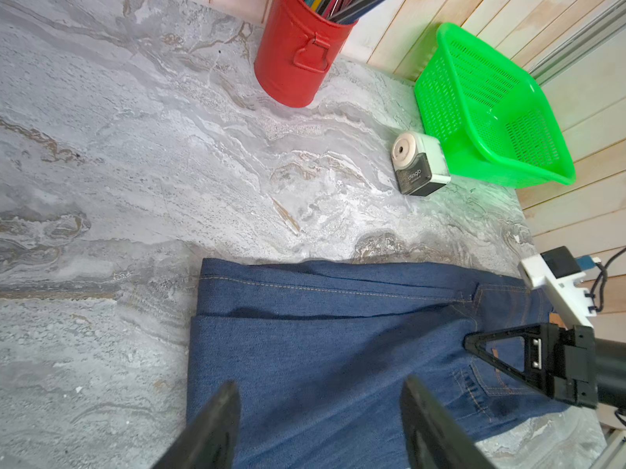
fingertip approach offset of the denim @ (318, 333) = 5.4 in
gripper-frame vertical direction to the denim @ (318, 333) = down
